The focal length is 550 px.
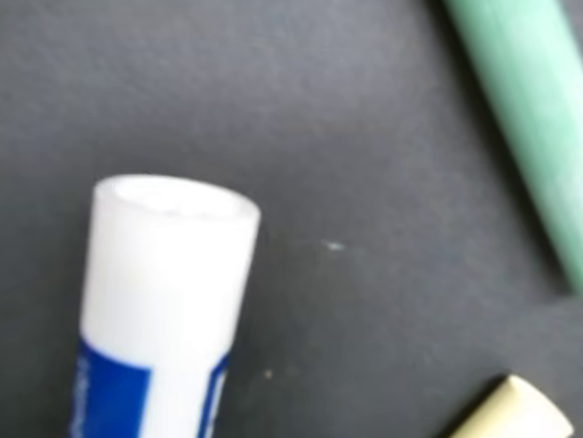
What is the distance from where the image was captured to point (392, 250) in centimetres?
7.1

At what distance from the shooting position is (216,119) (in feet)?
0.221

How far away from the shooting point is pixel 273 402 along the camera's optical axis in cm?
7.9

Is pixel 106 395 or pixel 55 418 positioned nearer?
pixel 106 395

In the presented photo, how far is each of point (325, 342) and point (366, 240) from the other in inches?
0.62

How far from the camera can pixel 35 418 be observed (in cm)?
8.1

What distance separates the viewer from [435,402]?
7.8 centimetres

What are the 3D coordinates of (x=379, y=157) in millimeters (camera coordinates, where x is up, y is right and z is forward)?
(8, 11, 68)

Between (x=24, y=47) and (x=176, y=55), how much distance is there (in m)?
0.018

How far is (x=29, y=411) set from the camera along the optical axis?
0.081 metres

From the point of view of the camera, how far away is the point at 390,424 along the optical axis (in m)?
0.079

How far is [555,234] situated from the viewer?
64 mm

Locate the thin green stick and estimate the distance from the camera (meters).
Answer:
(524, 67), 0.056 meters

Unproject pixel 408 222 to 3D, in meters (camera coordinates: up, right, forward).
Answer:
(-0.001, 0.015, 0.070)

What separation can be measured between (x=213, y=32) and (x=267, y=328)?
1.52 inches

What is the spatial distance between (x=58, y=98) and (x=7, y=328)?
3.3 centimetres
